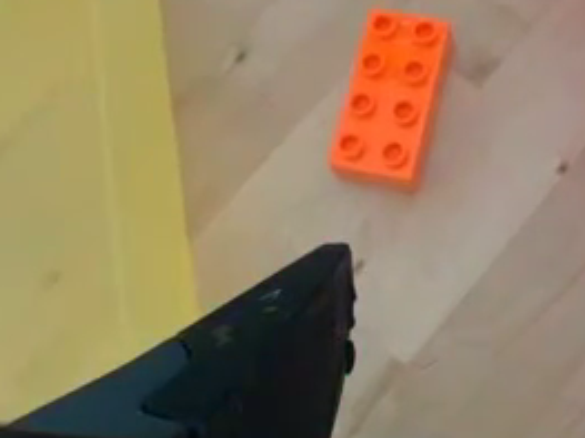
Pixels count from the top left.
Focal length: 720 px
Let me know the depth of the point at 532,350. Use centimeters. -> 24.2cm.
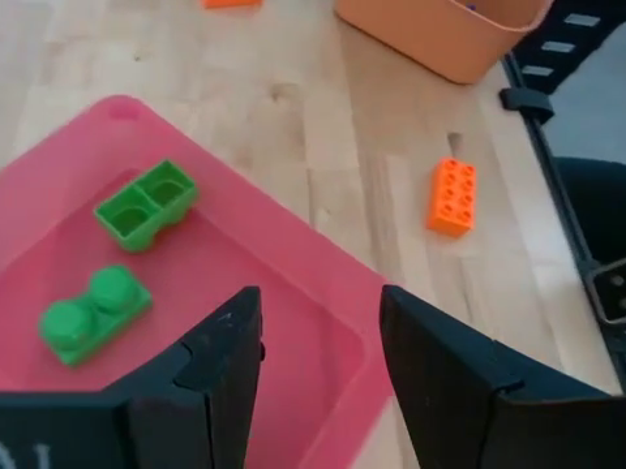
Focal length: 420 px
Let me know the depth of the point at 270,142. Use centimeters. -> 36.5cm.
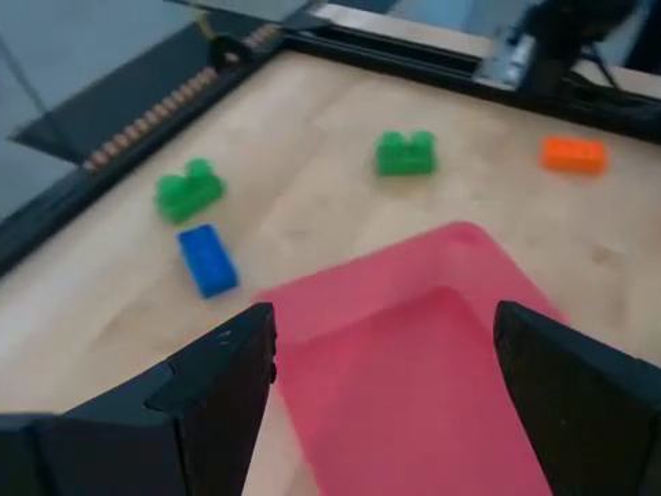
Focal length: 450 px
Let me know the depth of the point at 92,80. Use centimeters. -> 235.8cm.
